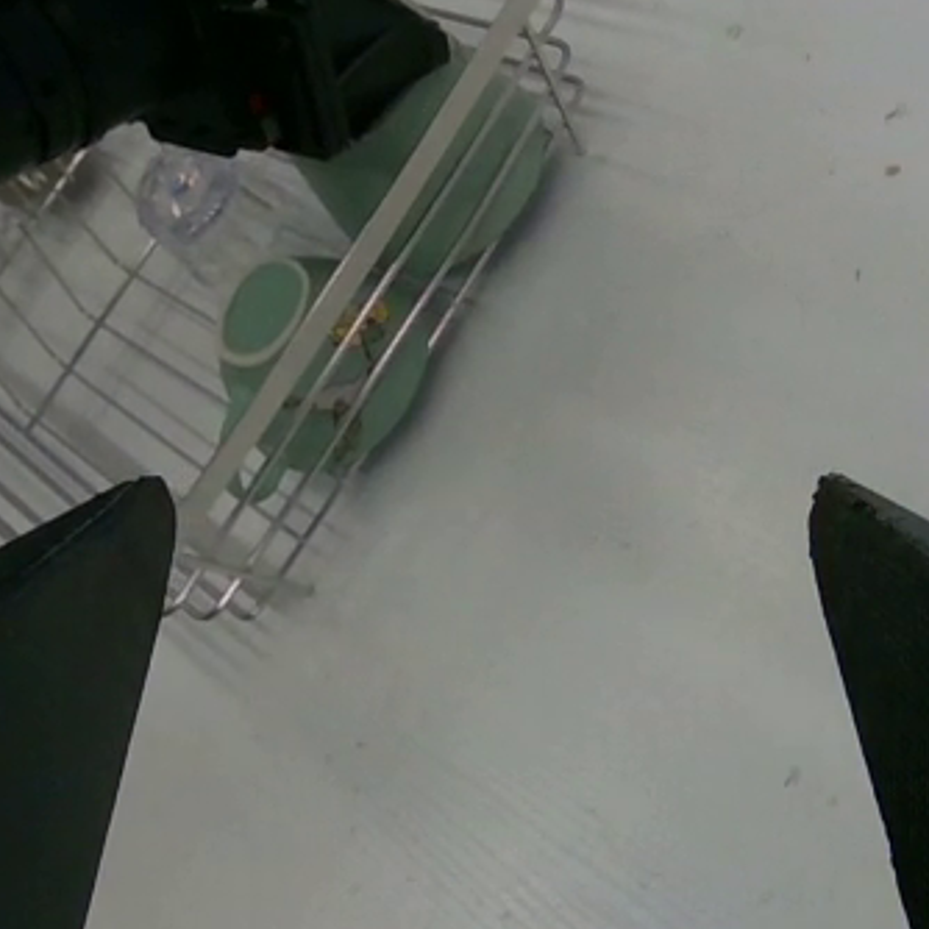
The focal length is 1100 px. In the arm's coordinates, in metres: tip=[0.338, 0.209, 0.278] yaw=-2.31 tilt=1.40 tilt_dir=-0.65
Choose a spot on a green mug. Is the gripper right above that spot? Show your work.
Green mug: pixel (351, 184)
Going straight down, the gripper lands at: (849, 747)
Gap right in the image ≈ -0.146 m
Gap up in the image ≈ 0.212 m
Image right, in the arm's axes = (cos(yaw), sin(yaw)) = (cos(-2.31), sin(-2.31)) = (-0.674, -0.739)
Image up, in the arm's axes = (-sin(yaw), cos(yaw)) = (0.739, -0.674)
Move = gap right × image right + gap up × image up = -0.146 × (-0.674, -0.739) + 0.212 × (0.739, -0.674) = (0.255, -0.035) m
New position = tip + move = (0.338, 0.209) + (0.255, -0.035) = (0.593, 0.174) m
Length of the move = √(0.255² + (-0.035)²) = 0.257 m
Lined up (within 0.02 m)? 0.257 ≥ 0.02, so no
